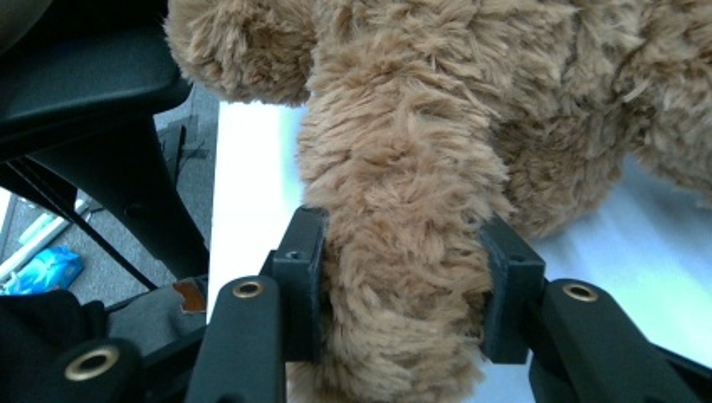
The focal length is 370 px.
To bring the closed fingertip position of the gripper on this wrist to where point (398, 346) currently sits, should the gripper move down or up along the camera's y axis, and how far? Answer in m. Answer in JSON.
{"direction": "down", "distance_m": 0.023}

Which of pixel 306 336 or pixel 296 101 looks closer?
pixel 306 336

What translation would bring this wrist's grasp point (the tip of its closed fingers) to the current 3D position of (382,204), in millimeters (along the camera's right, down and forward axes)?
(-3, -6, -29)

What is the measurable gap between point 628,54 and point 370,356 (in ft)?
0.32

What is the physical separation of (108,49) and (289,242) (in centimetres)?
27.9

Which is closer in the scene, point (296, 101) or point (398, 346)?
point (398, 346)

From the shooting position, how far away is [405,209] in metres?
0.08

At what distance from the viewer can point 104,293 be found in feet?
3.37

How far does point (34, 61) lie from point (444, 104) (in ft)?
1.05

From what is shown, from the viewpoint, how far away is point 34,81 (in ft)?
0.83

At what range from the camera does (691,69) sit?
88 mm

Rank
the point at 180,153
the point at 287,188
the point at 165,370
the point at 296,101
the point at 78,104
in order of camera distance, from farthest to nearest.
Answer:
1. the point at 180,153
2. the point at 78,104
3. the point at 287,188
4. the point at 296,101
5. the point at 165,370

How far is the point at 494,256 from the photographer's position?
0.08m

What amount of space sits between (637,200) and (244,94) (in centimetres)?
17.9

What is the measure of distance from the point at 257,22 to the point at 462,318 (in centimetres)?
11.3

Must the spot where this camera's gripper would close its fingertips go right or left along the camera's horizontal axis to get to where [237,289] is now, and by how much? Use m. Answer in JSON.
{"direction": "left", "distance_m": 0.031}

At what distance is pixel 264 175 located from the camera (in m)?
0.22

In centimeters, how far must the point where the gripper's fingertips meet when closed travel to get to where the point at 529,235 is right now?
8.4

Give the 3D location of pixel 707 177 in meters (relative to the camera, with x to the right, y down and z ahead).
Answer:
(0.102, -0.007, 0.106)

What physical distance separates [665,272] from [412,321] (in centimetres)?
13.4

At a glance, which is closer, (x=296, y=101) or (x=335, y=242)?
(x=335, y=242)

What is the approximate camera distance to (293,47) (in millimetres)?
129

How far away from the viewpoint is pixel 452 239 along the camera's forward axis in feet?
0.26

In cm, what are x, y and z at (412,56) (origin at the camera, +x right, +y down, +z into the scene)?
(1.4, -3.7, 9.2)

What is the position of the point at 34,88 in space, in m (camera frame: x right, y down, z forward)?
(-0.221, -0.078, 0.249)

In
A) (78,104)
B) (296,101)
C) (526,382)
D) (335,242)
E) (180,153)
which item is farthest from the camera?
(180,153)

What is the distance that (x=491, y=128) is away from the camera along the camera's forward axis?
10.0cm
